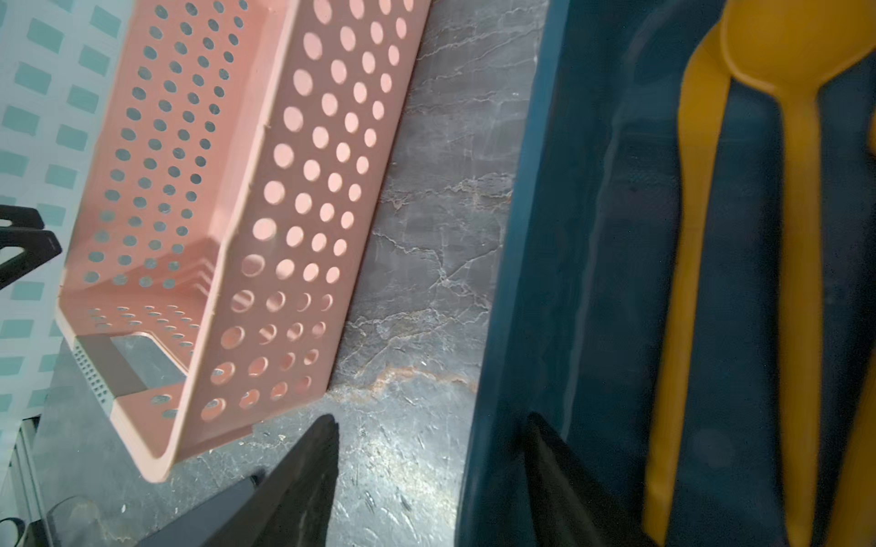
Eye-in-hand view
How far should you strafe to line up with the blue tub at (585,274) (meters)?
Right: 0.066 m
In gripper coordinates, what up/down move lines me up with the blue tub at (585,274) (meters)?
Up: 0.026 m
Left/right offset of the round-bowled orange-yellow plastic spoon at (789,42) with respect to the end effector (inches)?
Right: 4.9 in
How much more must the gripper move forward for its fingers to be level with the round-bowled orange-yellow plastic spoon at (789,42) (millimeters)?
61 mm
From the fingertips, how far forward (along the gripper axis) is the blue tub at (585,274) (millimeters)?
49 mm
